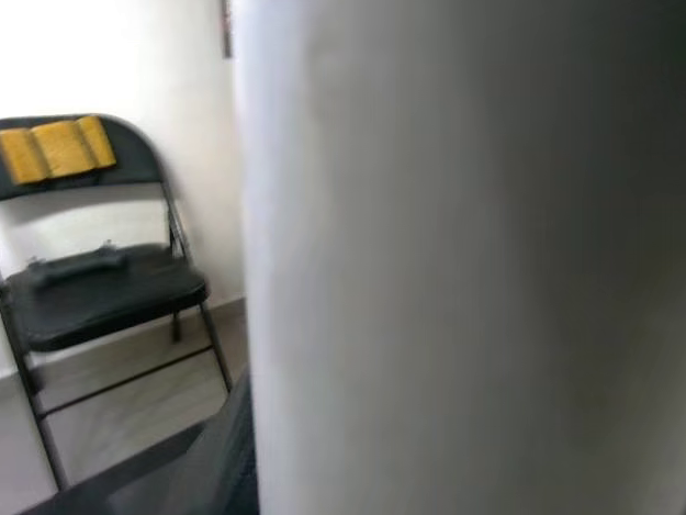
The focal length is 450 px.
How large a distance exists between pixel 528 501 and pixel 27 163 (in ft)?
4.07

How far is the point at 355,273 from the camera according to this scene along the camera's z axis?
0.04m

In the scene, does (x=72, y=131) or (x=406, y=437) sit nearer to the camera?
(x=406, y=437)

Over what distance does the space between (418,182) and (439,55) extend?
0.01 metres

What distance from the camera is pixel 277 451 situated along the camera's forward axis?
62 mm

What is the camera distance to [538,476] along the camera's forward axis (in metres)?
0.05

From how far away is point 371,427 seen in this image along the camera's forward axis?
0.172 feet

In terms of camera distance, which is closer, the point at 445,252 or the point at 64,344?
the point at 445,252

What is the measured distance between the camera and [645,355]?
0.04m

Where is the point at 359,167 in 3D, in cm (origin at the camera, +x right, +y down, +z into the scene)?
(0.2, -0.8, 4.0)

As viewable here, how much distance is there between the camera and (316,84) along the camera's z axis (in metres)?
0.04

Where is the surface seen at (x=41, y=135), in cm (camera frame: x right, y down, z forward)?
(-69.1, -27.9, 101.8)

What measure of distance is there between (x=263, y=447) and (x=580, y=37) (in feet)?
0.20

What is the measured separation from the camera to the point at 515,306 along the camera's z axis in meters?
0.04

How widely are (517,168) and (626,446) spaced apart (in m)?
0.03

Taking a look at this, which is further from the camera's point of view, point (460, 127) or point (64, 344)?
point (64, 344)

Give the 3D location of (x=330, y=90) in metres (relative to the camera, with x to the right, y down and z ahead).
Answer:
(-0.001, -0.014, 0.038)

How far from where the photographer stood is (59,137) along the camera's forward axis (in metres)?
1.04

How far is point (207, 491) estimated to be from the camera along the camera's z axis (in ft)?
0.21

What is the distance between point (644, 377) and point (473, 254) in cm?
2.2

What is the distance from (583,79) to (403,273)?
23mm
